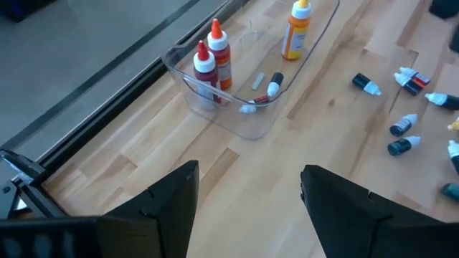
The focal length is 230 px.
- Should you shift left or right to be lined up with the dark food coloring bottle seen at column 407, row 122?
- Right.
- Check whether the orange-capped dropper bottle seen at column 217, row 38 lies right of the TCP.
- No.
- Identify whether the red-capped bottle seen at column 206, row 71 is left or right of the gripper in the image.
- Left.
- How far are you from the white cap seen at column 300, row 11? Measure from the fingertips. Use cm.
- 32.1 cm.
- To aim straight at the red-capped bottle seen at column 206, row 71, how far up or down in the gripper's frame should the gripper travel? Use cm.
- 2.5 cm up.
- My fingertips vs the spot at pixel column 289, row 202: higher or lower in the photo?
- Higher.
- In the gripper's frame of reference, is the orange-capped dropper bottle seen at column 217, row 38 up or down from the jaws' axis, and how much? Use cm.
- 6.7 cm up.
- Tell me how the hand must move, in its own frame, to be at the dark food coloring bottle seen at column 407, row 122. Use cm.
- 25.3 cm right / 5.0 cm down / 23.4 cm forward.
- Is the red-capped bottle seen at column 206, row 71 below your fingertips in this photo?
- No.
